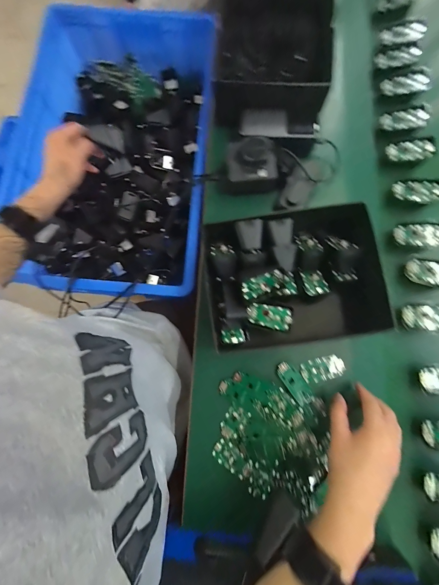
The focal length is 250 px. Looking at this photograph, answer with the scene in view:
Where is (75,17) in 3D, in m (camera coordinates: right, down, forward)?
(-0.333, -0.636, 0.580)

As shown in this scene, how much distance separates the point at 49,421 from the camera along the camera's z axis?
18.0cm

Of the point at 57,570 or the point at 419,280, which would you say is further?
the point at 419,280

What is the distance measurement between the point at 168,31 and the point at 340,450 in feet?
2.99

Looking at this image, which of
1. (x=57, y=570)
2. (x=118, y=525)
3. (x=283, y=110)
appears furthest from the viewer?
(x=283, y=110)

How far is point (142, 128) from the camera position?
62.5cm

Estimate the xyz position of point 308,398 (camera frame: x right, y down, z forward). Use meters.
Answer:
(0.135, 0.161, 0.381)

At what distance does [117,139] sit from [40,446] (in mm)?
456

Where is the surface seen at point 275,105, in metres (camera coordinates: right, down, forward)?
(0.092, -0.306, 0.410)

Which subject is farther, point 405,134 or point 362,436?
point 405,134

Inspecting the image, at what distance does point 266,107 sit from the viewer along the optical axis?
0.41 metres

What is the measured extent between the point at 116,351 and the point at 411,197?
50.0 cm

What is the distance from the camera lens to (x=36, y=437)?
0.557ft

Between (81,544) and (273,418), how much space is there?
26.8 centimetres

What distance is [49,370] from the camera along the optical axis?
7.68 inches

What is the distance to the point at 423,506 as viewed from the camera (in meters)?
0.35

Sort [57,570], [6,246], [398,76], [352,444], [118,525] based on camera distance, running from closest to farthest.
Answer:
[57,570] < [118,525] < [352,444] < [6,246] < [398,76]

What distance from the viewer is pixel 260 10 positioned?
45.5 centimetres

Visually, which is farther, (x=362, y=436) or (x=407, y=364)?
(x=407, y=364)

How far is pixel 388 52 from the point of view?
0.48m

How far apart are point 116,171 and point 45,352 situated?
1.630 ft

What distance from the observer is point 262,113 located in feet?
1.37

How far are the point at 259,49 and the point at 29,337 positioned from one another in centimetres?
60.7
